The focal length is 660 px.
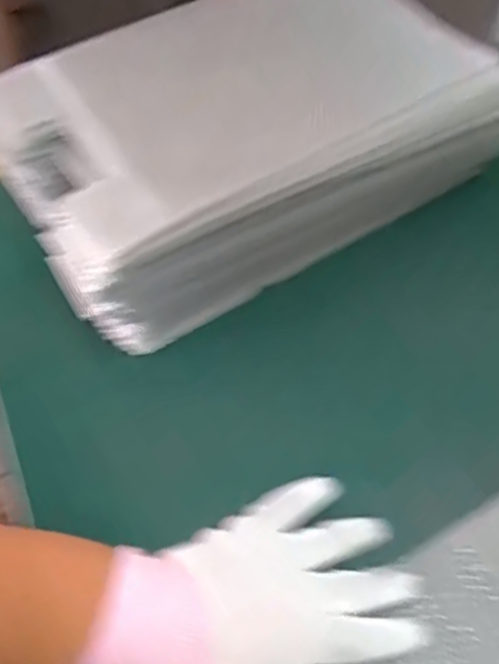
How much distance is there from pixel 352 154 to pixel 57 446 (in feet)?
1.76

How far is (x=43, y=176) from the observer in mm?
498

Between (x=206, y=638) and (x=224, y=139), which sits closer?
(x=206, y=638)

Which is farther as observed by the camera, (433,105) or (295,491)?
(433,105)

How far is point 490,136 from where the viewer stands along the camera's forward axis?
51.8 cm

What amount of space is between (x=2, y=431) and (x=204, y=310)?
0.40m

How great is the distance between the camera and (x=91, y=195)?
0.43 meters

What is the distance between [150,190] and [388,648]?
317 mm

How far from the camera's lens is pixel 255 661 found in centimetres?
31.2

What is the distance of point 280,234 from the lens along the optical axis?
0.46 m

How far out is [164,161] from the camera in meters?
0.46

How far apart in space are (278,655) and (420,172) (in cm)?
35.8

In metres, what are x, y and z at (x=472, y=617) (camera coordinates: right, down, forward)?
(0.121, 0.156, 0.357)

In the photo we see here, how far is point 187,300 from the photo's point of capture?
1.491ft

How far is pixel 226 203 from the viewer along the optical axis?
41.7cm

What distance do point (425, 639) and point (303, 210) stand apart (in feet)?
0.91

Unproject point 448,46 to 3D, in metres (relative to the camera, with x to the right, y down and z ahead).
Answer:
(0.167, -0.240, 0.556)

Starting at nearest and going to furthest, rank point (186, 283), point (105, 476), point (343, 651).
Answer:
point (343, 651)
point (186, 283)
point (105, 476)

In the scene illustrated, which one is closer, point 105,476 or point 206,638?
point 206,638

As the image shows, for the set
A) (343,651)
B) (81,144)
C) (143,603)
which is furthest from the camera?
(81,144)

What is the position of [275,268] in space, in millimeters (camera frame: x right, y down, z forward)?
(19, -47, 490)

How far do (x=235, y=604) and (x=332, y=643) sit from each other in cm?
5.9

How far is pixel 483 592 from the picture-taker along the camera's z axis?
363mm
